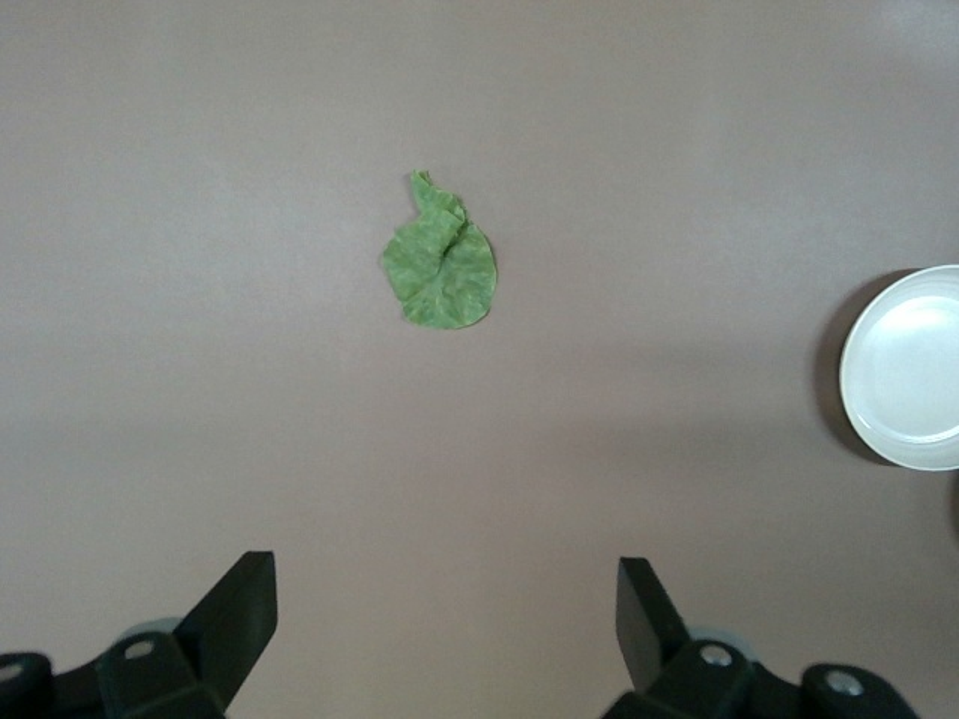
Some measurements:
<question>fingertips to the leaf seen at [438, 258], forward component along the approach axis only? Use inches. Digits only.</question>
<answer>15.7</answer>
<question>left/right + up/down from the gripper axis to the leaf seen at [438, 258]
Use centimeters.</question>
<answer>left 3.4, up 12.9</answer>
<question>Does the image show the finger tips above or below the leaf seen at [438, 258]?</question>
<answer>below</answer>
